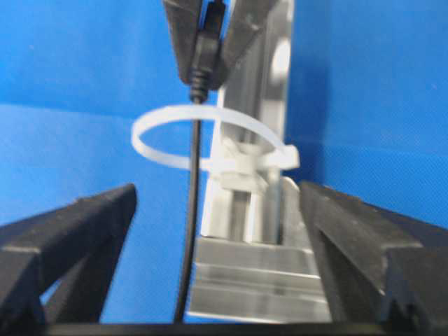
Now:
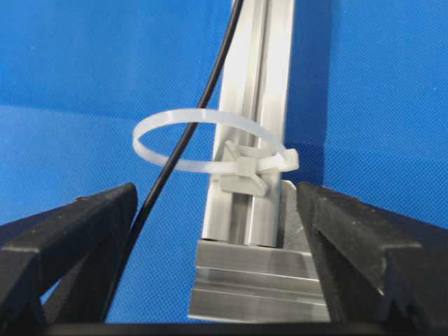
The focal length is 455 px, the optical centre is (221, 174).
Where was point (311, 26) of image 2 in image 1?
[310, 24]
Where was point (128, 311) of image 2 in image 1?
[128, 309]
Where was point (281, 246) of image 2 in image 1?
[281, 243]
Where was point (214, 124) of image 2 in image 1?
[213, 122]
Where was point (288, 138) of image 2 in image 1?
[288, 136]
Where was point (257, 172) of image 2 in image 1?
[257, 170]
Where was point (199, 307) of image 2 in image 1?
[199, 305]
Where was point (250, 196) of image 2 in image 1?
[250, 193]
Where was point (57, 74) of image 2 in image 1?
[56, 73]
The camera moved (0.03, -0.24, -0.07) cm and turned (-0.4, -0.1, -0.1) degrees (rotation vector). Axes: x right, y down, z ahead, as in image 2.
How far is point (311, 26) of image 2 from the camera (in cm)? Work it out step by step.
In image 1: (310, 24)
Lens distortion: small
Corrected for the turn = (310, 24) rotated by (0.4, 0.1, 0.1) degrees = (311, 21)
Parallax in y = 21 - 26 = -5 px, too small to triangulate
Depth by eye ~ 23.9 cm
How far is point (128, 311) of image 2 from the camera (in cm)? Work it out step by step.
In image 1: (128, 309)
Lens distortion: small
Corrected for the turn = (128, 309) rotated by (0.4, 0.1, 0.1) degrees = (129, 305)
Parallax in y = 305 - 311 = -6 px, too small to triangulate
Depth by eye ~ 19.4 cm
